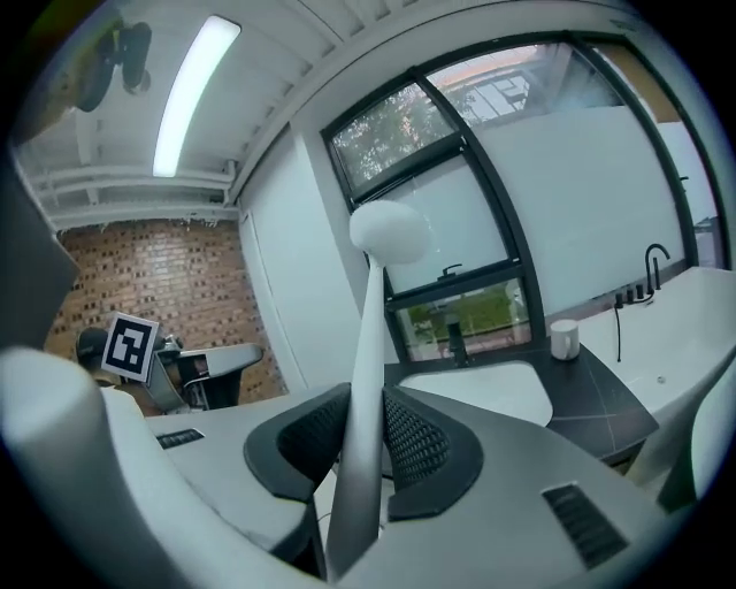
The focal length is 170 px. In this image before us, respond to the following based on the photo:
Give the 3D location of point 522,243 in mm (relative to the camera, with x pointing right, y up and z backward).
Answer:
(1006, 327, -886)

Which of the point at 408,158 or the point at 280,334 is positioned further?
the point at 280,334

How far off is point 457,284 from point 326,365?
1.352 metres

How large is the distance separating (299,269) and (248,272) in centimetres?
122.4

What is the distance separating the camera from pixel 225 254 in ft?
6.495

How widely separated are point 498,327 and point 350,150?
2054 mm

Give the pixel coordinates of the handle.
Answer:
(359,437)

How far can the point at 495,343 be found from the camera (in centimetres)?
113.0

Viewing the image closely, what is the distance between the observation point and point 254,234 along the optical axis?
73.86 inches

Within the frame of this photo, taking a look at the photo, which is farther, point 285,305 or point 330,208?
point 285,305

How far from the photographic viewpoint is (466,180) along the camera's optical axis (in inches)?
40.95

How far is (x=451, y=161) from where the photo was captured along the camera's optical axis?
41.68 inches

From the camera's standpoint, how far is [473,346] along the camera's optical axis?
1213mm

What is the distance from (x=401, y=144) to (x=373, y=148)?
0.910 feet

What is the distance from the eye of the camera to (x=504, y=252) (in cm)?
101.0

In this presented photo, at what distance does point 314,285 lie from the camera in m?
1.440

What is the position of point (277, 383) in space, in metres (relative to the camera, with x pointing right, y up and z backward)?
(-1.288, -1.294, -2.176)

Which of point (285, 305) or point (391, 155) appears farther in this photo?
point (285, 305)
